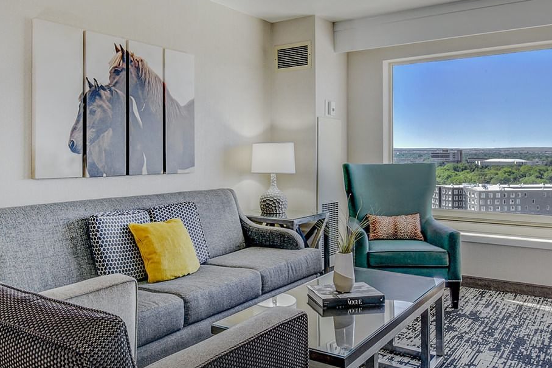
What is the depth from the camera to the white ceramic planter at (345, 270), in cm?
247.5
